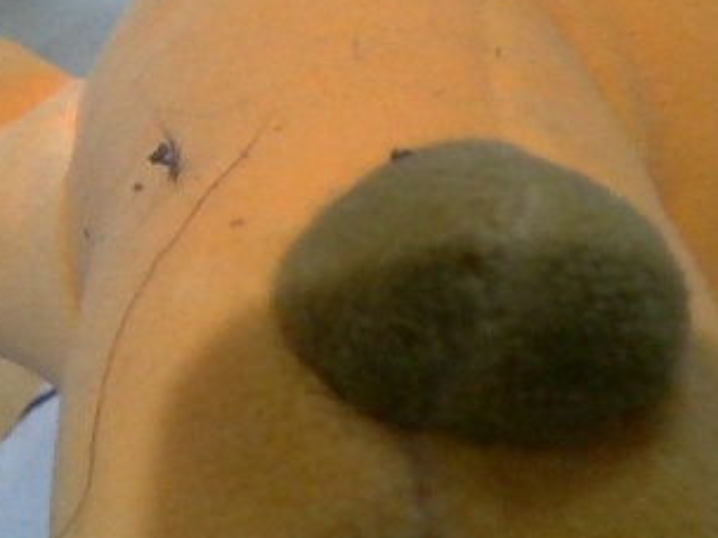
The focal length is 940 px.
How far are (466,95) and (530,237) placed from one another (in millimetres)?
20

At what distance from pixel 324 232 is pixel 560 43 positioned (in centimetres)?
3.9

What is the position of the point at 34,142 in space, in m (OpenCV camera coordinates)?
(-0.041, -0.016, 0.117)

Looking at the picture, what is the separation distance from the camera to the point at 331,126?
7.1cm

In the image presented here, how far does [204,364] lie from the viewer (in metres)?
0.063

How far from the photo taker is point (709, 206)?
3.91 inches

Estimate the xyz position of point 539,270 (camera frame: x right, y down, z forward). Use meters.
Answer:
(0.011, 0.000, 0.057)

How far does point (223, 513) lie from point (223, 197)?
24mm

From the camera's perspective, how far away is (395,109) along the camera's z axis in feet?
0.235

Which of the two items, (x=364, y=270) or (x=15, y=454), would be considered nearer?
(x=364, y=270)

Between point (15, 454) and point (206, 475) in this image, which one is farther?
point (15, 454)

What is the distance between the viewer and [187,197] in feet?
0.239

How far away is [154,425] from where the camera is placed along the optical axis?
0.063 meters

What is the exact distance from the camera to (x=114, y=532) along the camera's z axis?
6.2cm

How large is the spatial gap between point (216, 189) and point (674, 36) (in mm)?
56

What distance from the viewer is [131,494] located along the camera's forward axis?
62 mm

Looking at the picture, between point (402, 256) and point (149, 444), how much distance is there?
0.022m

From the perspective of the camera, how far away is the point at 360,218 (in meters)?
0.061

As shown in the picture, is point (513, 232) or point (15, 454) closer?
point (513, 232)

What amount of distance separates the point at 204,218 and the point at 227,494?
0.069 ft

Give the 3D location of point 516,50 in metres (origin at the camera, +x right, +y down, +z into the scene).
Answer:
(0.013, -0.019, 0.082)
